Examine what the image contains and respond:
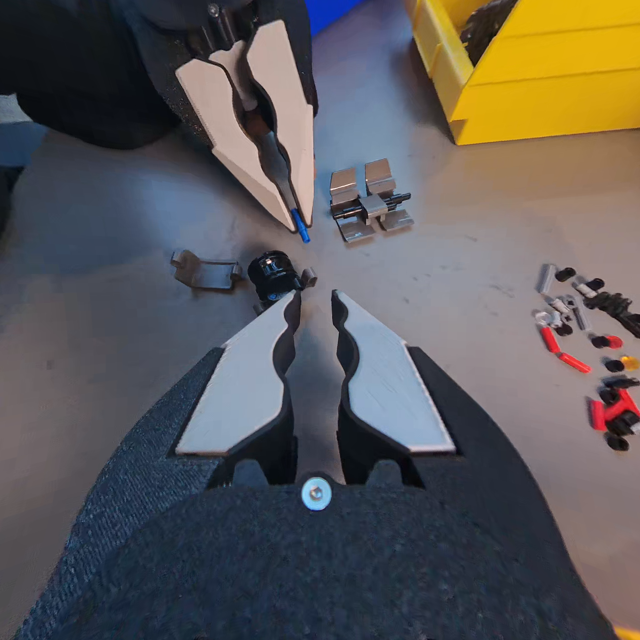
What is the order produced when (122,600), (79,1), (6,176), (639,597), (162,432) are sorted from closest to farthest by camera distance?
(122,600)
(162,432)
(639,597)
(79,1)
(6,176)

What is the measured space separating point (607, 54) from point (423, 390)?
27.1cm

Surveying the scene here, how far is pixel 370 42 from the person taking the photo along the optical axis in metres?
0.308

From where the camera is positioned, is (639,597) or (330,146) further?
(330,146)

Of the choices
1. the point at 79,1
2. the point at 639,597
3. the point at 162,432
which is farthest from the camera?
the point at 79,1

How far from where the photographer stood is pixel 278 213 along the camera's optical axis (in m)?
0.168

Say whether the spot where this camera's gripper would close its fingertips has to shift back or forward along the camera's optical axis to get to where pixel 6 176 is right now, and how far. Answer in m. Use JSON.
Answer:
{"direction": "forward", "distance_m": 0.096}

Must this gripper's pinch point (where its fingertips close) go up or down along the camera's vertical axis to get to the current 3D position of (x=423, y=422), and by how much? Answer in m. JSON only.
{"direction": "down", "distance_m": 0.041}

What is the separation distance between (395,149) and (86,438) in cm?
32.0

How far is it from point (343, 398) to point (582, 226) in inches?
9.79

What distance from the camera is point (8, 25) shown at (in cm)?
21.4

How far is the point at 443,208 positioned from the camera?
0.217 metres

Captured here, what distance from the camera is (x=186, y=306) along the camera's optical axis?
0.195 m

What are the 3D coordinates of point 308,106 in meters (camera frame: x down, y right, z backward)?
(-0.120, -0.006, -0.151)

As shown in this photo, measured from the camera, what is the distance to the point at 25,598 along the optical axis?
0.138 m

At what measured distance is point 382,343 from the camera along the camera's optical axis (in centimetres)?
9.7

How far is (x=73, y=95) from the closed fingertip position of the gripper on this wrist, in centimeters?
33.4

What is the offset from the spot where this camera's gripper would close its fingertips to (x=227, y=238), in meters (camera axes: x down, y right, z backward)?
(-0.051, -0.075, -0.064)

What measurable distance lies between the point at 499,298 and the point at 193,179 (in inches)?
10.56

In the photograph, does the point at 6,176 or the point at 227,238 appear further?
the point at 6,176

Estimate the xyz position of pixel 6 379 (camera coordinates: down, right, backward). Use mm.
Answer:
(40, -212, -181)

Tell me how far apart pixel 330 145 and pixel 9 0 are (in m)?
0.262

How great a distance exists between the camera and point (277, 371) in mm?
89

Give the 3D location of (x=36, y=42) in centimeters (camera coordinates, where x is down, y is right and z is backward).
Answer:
(-23.2, -23.7, -22.4)

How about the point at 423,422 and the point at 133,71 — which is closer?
the point at 423,422

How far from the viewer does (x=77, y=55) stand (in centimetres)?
23.3

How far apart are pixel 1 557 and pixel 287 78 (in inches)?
11.91
